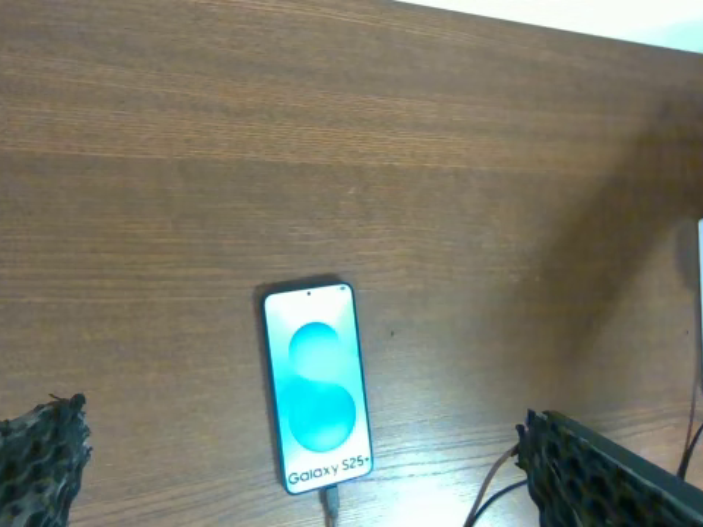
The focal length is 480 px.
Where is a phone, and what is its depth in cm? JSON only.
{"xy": [309, 315], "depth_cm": 37.2}
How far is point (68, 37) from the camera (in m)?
0.33
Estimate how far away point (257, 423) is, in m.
0.36
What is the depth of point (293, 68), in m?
0.39
